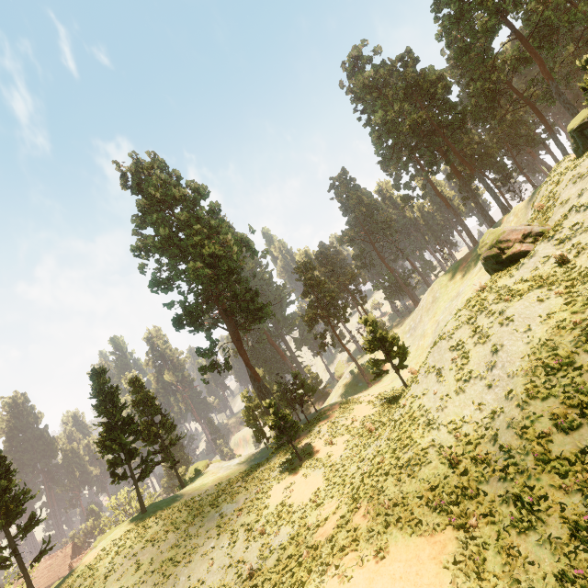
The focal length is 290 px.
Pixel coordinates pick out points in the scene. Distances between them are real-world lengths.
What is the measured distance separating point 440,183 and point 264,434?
2871 inches

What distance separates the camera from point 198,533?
80.6ft

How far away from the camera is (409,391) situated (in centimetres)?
1989

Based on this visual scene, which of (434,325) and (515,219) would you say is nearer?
(515,219)

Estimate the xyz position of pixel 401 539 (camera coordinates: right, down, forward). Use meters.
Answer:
(4.12, 9.46, 11.31)

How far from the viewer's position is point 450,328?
18.9 metres

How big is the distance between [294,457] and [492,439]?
20300 millimetres

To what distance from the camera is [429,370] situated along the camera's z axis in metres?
18.5

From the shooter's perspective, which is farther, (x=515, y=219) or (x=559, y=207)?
(x=515, y=219)

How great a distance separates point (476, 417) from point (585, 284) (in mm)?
7381

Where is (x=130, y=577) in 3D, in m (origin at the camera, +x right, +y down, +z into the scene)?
(-13.05, 22.55, 23.39)

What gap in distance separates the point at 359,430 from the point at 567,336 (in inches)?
707

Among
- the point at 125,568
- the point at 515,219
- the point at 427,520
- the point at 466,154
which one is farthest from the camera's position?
the point at 466,154

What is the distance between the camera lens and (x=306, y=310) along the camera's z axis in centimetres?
4947

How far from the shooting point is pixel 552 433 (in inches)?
380

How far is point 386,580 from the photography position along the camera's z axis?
10297mm

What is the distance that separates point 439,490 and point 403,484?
1949mm

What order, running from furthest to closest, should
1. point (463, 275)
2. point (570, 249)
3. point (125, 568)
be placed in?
point (463, 275) → point (125, 568) → point (570, 249)

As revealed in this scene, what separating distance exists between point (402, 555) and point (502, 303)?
13.0 metres

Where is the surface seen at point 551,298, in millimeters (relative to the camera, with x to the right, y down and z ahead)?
(11971, 192, 13656)

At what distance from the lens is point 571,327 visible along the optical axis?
11.5 meters

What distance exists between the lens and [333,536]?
14.3 m

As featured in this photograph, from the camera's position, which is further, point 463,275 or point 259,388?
point 463,275
